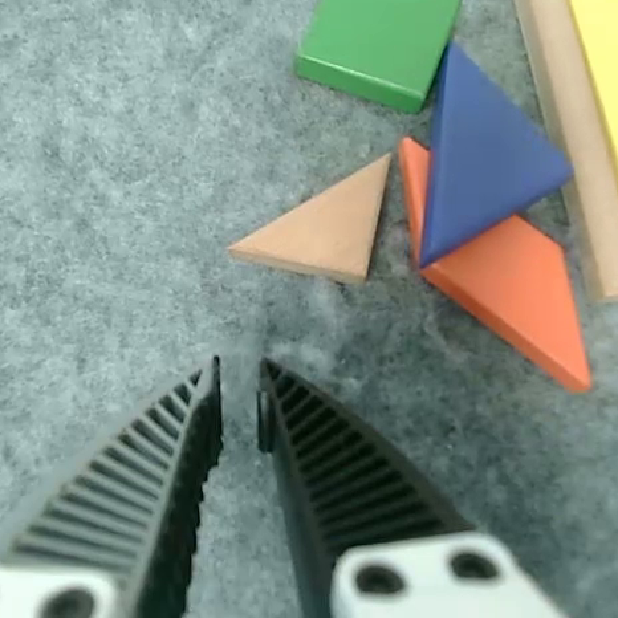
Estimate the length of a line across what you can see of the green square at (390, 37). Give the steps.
True span ≈ 3.5 cm
Endpoints: (315, 10), (441, 55)
Span in the image = √((441 - 315)² + (55 - 10)²) = 134 px
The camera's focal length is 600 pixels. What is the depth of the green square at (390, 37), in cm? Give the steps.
Distance from the camera = focal length · true span / span in the image = 600 · 3.5 / 134 = 15.7 cm
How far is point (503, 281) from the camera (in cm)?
14.3
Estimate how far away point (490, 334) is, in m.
0.150
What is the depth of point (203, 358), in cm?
15.4
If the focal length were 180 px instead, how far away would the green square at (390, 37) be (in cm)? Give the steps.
Distance from the camera = focal length · true span / span in the image = 180 · 3.5 / 134 = 4.7 cm
